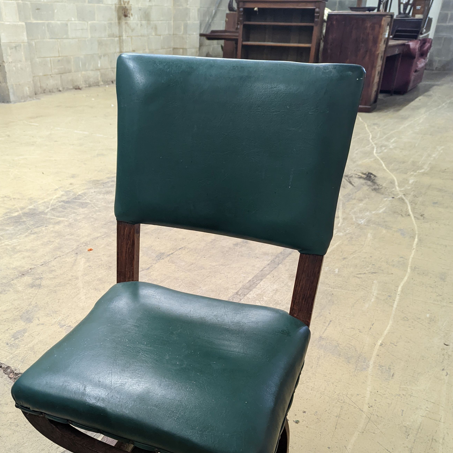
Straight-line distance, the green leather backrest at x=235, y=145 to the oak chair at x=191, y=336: thirty-six centimetres.
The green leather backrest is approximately forty-two centimetres in width.
